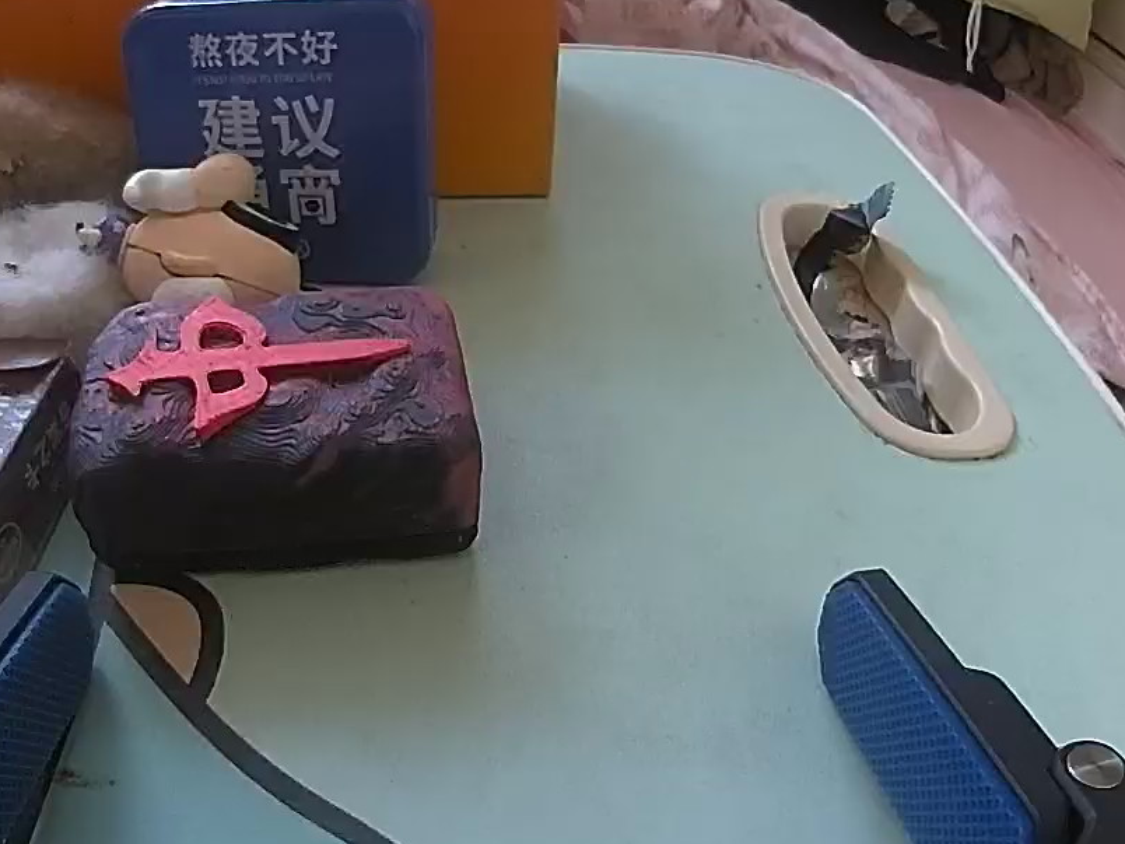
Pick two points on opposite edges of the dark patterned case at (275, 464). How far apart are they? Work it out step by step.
True size ≈ 4.3 cm
Edge pixels: (263, 296), (283, 568)
Apparent size = √((283 − 263)² + (568 − 296)²) = 273 px
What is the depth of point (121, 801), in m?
0.09
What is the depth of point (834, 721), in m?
0.10
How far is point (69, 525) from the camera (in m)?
0.13
